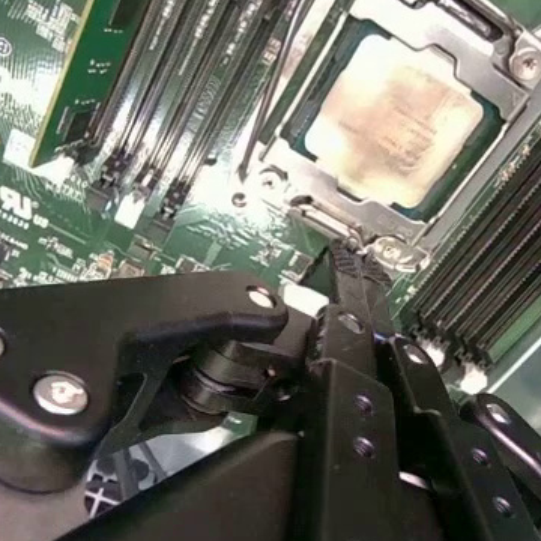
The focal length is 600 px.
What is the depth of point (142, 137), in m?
0.185
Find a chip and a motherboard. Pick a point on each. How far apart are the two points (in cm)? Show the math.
Chip: pixel (392, 125), depth ≈ 17.7 cm
Motherboard: pixel (126, 178), depth ≈ 18.6 cm
Offset in the image plane ≈ 8.3 cm
Depth offset = 18.6 - 17.7 = 0.9 cm
Distance = √(offset in the image plane² + depth offset²) = √(8.3² + 0.9²) = 8.3 cm
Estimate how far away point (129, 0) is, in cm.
15.1
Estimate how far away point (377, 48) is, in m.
0.166
